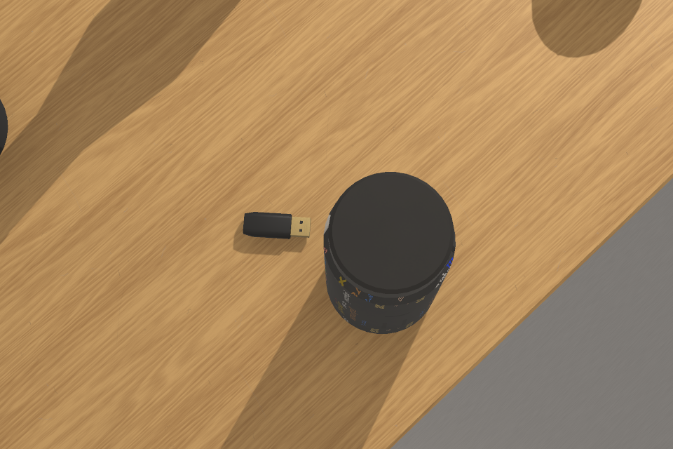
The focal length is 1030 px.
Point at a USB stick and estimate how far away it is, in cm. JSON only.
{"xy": [275, 225], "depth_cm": 64.6}
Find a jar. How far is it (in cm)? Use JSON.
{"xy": [387, 251], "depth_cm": 51.8}
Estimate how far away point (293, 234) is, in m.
0.646
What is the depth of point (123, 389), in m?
0.630
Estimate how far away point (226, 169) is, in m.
0.664
